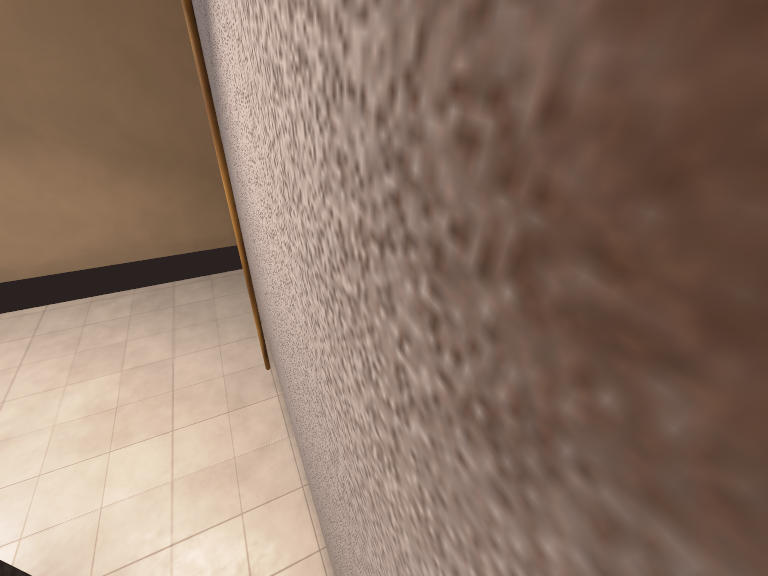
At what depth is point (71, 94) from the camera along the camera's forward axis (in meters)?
2.440

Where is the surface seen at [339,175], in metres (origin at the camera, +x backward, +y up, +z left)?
(-0.272, 0.091, 0.036)

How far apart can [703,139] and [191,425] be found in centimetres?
240.7

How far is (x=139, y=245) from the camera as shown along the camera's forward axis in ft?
10.513

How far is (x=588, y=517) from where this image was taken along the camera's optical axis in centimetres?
11.7

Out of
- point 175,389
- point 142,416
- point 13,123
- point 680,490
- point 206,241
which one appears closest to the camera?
point 680,490

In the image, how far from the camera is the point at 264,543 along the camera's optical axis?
5.079 feet

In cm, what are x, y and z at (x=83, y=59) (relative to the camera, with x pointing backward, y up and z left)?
(-236.9, 161.5, 212.3)

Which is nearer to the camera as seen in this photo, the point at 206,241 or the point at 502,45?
the point at 502,45

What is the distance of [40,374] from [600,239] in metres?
3.169

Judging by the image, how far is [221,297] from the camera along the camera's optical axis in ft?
9.569

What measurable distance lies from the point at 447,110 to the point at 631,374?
11.4 centimetres

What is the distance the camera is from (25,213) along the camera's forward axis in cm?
270.4

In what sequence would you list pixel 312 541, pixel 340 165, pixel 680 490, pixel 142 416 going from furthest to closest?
pixel 142 416, pixel 312 541, pixel 340 165, pixel 680 490

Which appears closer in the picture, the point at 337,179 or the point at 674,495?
the point at 674,495

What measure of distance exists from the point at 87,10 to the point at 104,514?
308.6 cm

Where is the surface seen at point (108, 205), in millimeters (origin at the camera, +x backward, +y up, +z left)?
(-2917, 718, 2397)

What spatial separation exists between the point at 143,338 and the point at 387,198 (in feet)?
9.628

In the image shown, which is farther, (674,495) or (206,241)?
(206,241)

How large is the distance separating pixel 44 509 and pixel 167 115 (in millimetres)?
2728

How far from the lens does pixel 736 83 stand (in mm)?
63

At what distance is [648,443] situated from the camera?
0.092m

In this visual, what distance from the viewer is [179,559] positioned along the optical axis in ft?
4.866
